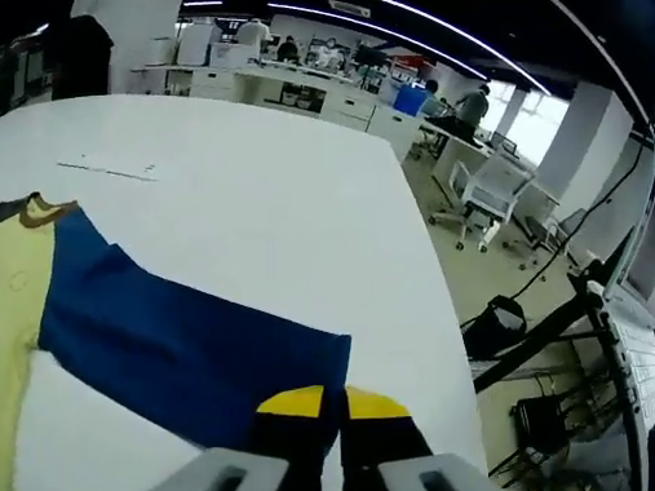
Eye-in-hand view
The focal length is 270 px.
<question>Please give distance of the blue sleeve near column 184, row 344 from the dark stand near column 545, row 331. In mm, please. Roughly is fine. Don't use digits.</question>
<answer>five hundred thirty-five millimetres</answer>
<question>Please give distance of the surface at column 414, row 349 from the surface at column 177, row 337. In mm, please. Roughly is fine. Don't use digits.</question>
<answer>two hundred twenty-two millimetres</answer>
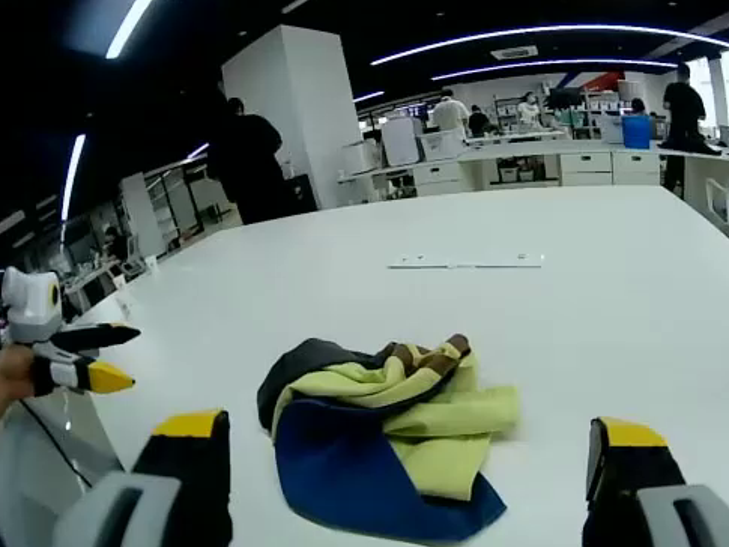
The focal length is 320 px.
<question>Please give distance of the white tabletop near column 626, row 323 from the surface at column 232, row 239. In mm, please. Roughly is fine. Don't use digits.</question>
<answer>one thousand five hundred sixty-nine millimetres</answer>
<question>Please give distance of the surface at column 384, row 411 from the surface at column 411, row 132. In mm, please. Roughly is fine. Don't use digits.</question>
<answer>two thousand four hundred seventy-five millimetres</answer>
